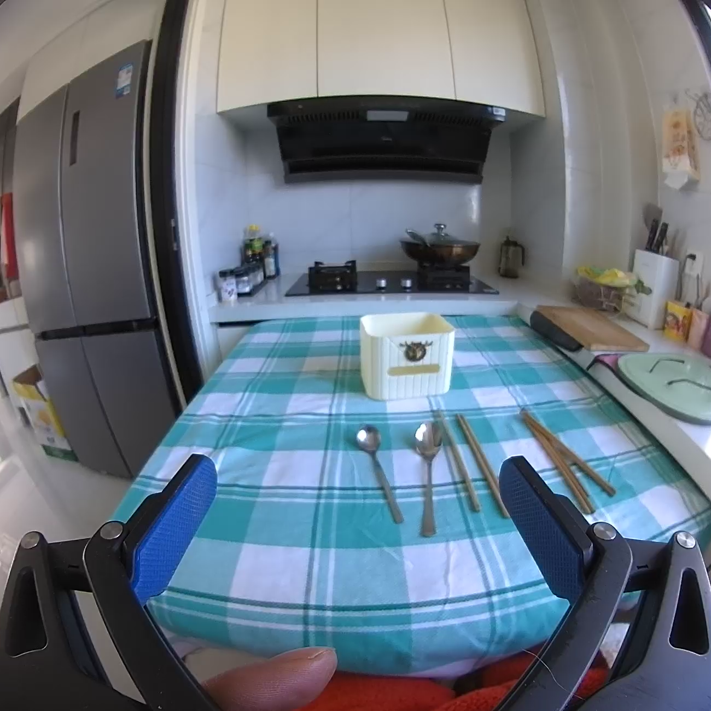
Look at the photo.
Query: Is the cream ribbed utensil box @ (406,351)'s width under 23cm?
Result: yes
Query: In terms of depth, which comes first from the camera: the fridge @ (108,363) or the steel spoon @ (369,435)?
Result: the steel spoon
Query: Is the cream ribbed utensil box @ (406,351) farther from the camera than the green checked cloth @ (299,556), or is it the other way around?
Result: the cream ribbed utensil box
